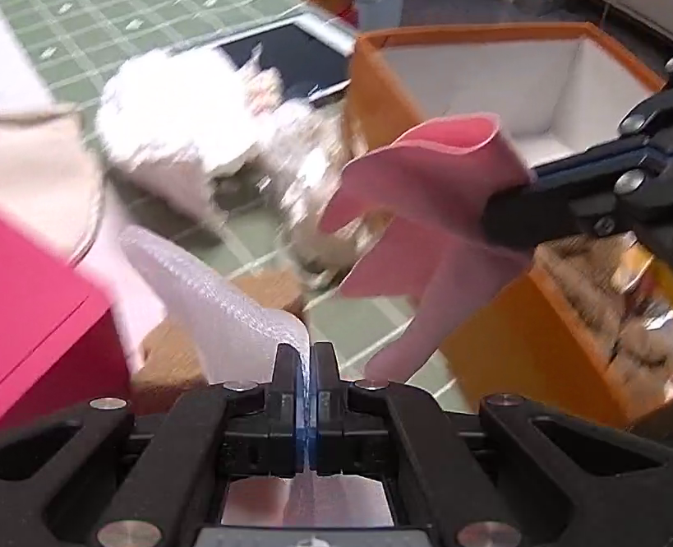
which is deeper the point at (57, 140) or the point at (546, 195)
the point at (57, 140)

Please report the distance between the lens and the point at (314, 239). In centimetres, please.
around 36.7 centimeters

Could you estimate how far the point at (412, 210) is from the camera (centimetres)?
around 18.6 centimeters

